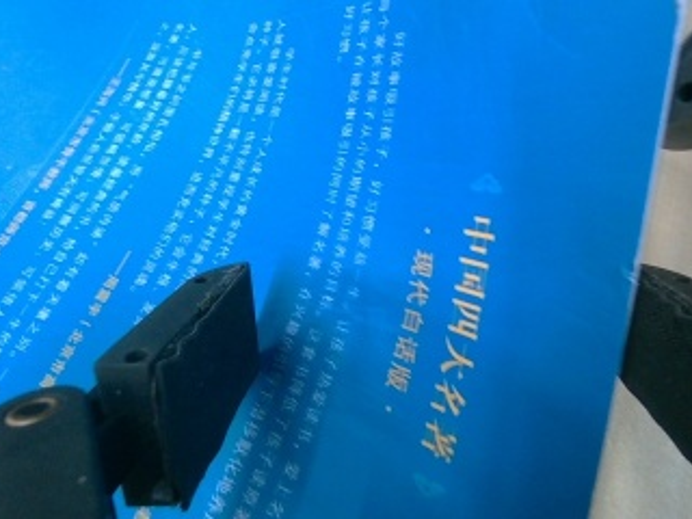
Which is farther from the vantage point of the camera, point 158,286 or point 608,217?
point 158,286

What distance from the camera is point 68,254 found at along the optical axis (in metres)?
0.132

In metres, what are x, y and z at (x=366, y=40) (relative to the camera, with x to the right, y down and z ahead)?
(0.005, -0.054, 0.114)

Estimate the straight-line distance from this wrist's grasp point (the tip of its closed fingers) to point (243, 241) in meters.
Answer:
0.046

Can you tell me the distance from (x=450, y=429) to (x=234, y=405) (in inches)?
1.44

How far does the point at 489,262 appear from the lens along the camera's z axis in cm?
8.2

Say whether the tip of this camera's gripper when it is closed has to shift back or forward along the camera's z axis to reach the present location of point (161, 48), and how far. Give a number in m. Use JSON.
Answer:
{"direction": "forward", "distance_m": 0.034}

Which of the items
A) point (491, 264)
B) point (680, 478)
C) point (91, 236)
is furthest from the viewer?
point (91, 236)

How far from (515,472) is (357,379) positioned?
3.5cm

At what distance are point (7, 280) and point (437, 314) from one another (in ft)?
0.382

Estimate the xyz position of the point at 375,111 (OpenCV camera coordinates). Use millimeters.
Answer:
(7, -35, 110)

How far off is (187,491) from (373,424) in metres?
0.035

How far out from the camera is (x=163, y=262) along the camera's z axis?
12.3 centimetres

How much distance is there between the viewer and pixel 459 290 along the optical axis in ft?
0.292

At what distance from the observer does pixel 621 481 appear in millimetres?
108

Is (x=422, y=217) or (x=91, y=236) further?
(x=91, y=236)

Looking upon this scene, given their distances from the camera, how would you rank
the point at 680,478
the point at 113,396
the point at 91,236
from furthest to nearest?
1. the point at 91,236
2. the point at 680,478
3. the point at 113,396

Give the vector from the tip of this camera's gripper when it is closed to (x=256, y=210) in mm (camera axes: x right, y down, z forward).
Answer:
(-43, -19, 8)

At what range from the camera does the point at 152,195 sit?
13.1 cm

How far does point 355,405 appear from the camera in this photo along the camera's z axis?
9.1cm

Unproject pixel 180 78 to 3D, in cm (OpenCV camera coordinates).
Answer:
(-4.7, -5.2, 13.9)

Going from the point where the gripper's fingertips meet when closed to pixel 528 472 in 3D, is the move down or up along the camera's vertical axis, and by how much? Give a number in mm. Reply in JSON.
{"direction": "down", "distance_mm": 26}

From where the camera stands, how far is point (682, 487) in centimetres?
10.5

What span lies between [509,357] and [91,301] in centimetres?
10.4

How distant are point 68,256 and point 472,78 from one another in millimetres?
113

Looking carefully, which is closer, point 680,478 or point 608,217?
point 608,217

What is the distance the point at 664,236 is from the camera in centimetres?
13.1
